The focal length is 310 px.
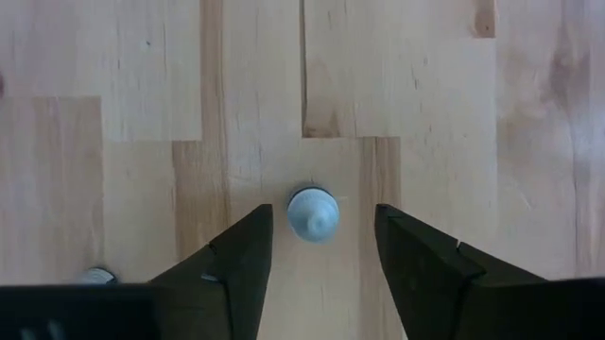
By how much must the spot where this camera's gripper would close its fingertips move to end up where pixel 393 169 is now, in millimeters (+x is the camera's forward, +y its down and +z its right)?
(27, -18, 31)

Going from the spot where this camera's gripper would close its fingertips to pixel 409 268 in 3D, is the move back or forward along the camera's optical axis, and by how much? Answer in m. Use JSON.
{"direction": "back", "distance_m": 0.025}

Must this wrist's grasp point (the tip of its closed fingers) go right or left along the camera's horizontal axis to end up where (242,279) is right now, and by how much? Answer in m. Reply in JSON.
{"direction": "left", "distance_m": 0.023}

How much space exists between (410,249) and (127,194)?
0.12m

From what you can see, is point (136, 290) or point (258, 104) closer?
point (136, 290)

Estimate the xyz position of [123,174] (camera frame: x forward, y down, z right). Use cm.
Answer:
(13.3, 0.2, -7.7)

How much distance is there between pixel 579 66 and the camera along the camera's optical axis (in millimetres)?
138

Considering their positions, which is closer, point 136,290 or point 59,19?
point 136,290

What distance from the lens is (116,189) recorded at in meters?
0.13

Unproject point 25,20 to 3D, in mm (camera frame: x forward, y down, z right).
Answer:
(131, -64, -118)

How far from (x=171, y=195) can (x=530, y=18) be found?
17.9 cm

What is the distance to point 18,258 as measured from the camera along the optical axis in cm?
13.2

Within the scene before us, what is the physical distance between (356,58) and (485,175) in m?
0.08

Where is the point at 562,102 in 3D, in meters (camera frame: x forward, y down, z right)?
(0.138, -0.030, 0.120)

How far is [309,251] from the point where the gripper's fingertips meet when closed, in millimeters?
33

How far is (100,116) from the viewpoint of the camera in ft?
0.44

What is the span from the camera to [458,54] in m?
0.14

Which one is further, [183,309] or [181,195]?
[181,195]

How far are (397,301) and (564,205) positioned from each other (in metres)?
0.10

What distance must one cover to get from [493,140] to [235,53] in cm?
12.2

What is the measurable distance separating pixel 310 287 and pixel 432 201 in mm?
67

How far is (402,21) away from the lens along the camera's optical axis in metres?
0.14

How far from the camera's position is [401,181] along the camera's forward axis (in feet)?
0.45

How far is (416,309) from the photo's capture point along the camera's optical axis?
80 mm

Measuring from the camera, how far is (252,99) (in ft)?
0.44
